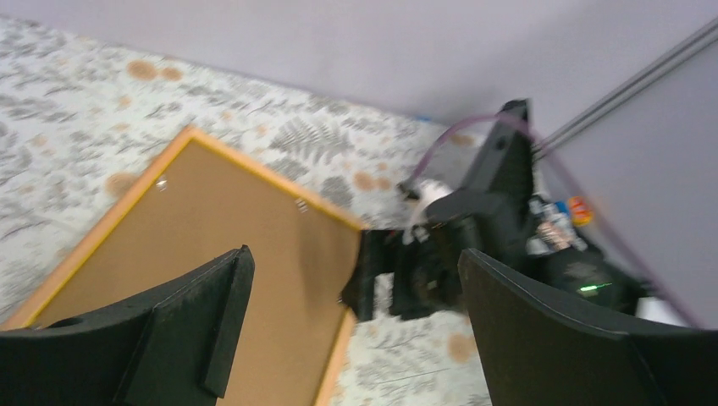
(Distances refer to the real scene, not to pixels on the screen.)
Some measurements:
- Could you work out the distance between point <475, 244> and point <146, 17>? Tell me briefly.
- 54.8 cm or so.
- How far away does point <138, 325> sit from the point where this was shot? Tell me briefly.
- I'd estimate 7.4 cm.
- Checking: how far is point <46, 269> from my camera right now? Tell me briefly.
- 39.0 cm, roughly.
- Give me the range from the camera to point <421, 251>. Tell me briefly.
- Around 37.7 cm.
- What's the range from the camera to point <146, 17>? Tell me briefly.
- I'd estimate 51.5 cm.
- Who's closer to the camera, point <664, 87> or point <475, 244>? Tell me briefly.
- Pretty sure it's point <475, 244>.
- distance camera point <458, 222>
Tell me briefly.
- Estimated at 28.8 cm.
